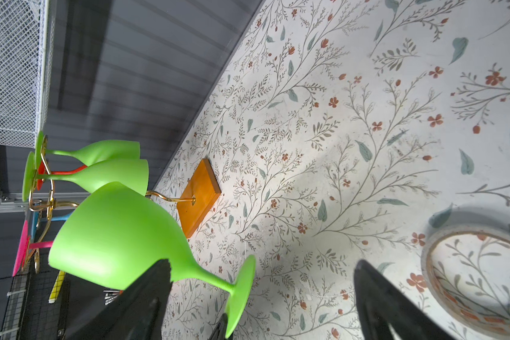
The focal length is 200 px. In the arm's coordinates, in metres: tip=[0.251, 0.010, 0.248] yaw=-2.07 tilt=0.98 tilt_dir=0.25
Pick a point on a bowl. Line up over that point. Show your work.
Bowl: at (493, 283)
Going straight down, the gripper lands at: (392, 222)
Offset right in the picture ≈ 0.079 m
Offset up in the picture ≈ -0.046 m
Picture right, in the arm's axes = (cos(yaw), sin(yaw)) = (cos(-2.07), sin(-2.07)) = (-0.479, -0.878)
Picture up, in the arm's axes = (-sin(yaw), cos(yaw)) = (0.878, -0.479)
Move = offset right × picture right + offset up × picture up = 0.079 × (-0.479, -0.878) + (-0.046) × (0.878, -0.479) = (-0.078, -0.047) m
Goal = tip + move = (0.251, 0.010) + (-0.078, -0.047) = (0.173, -0.037) m
Length of the move = √((-0.078)² + (-0.047)²) = 0.091 m
Lined up already (within 0.02 m)? 0.091 ≥ 0.02, so no
